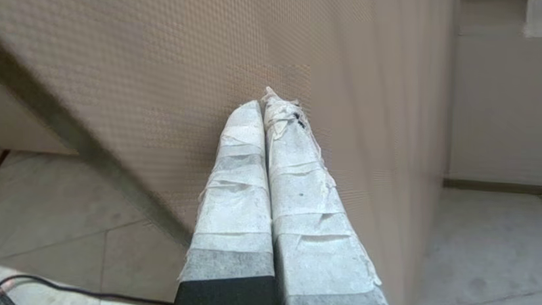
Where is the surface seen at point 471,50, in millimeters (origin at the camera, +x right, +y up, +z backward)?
(257, 131, -563)

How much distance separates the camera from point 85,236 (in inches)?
41.43

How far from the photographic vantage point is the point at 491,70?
58.4 centimetres

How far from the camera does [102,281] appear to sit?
0.967 metres

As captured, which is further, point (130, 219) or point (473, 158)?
point (130, 219)

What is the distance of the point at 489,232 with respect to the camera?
0.806 m

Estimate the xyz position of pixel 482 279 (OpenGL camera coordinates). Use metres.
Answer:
(0.360, -0.217, -0.763)

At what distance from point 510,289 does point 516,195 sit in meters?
0.180

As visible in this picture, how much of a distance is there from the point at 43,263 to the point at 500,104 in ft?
3.486

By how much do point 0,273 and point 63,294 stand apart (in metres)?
0.240

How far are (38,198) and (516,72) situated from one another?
119.3 cm

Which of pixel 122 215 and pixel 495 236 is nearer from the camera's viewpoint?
pixel 495 236

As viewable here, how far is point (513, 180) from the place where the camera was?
2.573ft

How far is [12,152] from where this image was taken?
4.373 feet

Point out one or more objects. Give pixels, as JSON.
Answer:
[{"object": "open cabinet door", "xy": [213, 27]}]

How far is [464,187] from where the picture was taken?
859 millimetres

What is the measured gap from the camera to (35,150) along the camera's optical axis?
121.6 cm
